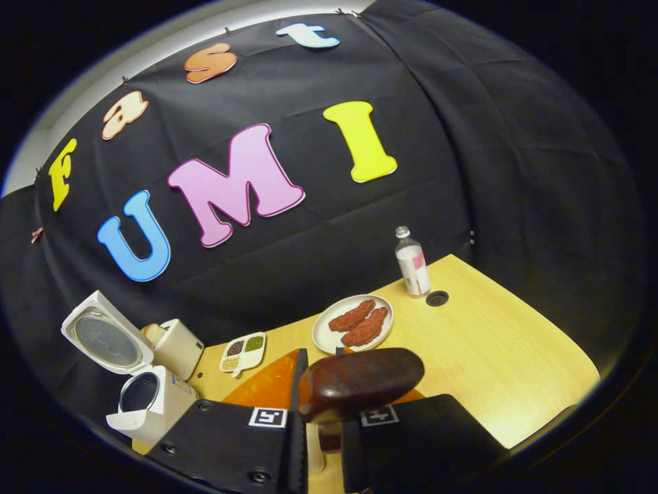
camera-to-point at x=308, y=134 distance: 57.4 centimetres
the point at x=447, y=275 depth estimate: 50.4 centimetres
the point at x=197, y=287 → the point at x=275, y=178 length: 47.0 centimetres
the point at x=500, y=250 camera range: 63.2 centimetres
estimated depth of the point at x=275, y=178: 59.0 centimetres
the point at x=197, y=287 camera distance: 62.9 centimetres
